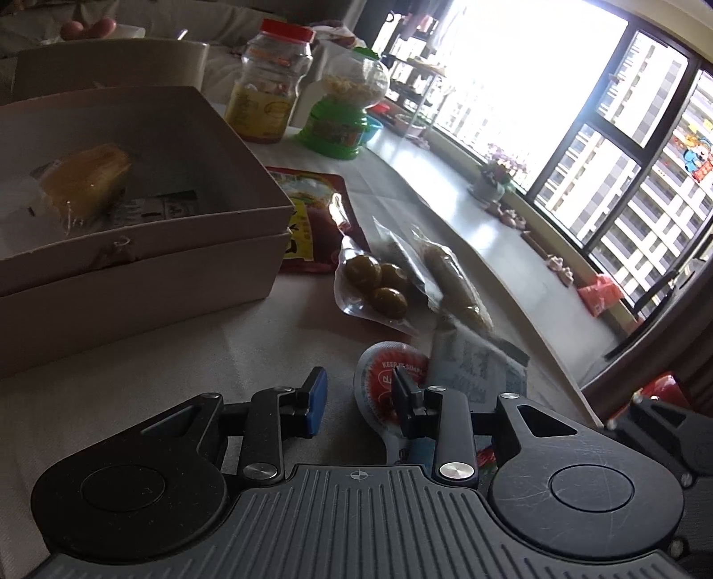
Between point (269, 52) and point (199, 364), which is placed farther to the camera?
point (269, 52)

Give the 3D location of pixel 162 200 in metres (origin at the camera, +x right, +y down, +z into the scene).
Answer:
(-0.138, -0.068, 0.201)

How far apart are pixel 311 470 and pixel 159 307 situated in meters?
0.120

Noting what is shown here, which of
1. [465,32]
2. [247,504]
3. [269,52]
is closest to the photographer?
[247,504]

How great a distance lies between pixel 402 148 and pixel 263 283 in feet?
9.342

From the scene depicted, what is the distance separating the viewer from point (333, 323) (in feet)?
0.678

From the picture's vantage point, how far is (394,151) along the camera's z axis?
8.298ft

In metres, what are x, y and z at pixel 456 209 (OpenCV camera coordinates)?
(0.662, -0.579, 2.104)

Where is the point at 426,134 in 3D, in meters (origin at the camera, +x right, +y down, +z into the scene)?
(0.718, -1.657, 3.090)

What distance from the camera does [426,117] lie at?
3.030 m

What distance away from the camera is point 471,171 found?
270.8 cm

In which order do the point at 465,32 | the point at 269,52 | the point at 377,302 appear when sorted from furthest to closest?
the point at 465,32 > the point at 269,52 > the point at 377,302

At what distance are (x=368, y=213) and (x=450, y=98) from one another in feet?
10.392

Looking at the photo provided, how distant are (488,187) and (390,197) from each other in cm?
235.3

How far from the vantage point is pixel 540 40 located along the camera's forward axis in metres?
1.871

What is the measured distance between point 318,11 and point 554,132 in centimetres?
201.7

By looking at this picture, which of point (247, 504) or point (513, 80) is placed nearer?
point (247, 504)

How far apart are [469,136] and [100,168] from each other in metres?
3.172

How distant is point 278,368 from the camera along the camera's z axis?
6.65 inches

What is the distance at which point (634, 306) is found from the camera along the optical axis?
1.904m

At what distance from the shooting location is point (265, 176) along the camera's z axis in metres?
0.170

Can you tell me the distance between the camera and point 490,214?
2.354 metres

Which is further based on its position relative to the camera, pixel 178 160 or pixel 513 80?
pixel 513 80
